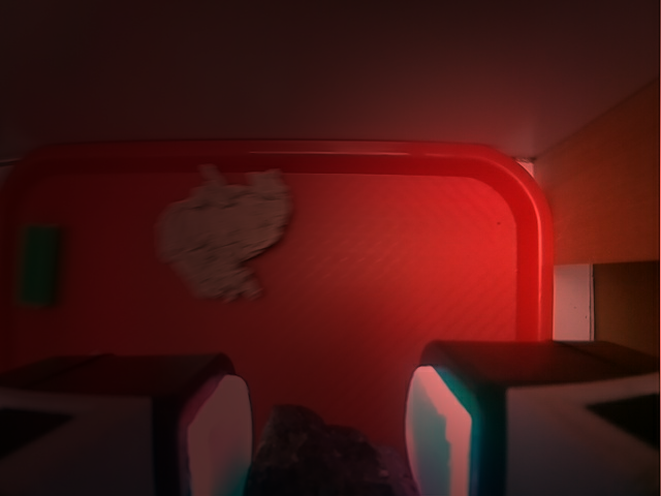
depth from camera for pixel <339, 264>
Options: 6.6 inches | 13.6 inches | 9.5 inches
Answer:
9.5 inches
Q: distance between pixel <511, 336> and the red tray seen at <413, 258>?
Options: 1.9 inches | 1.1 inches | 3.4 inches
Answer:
3.4 inches
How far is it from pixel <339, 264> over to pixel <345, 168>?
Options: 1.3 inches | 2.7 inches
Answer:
2.7 inches
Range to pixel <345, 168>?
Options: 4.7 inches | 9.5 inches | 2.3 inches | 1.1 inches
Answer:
9.5 inches
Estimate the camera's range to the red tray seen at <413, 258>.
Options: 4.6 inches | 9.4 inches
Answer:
9.4 inches
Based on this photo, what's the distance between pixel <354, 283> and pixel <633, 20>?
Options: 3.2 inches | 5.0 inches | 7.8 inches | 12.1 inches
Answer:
7.8 inches
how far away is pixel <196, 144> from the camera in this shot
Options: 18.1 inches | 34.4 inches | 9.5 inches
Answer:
9.5 inches
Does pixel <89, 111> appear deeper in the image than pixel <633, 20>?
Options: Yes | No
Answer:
Yes
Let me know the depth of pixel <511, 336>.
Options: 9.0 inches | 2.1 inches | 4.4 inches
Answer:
9.0 inches
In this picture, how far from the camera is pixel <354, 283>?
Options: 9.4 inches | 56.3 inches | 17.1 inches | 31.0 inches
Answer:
9.4 inches
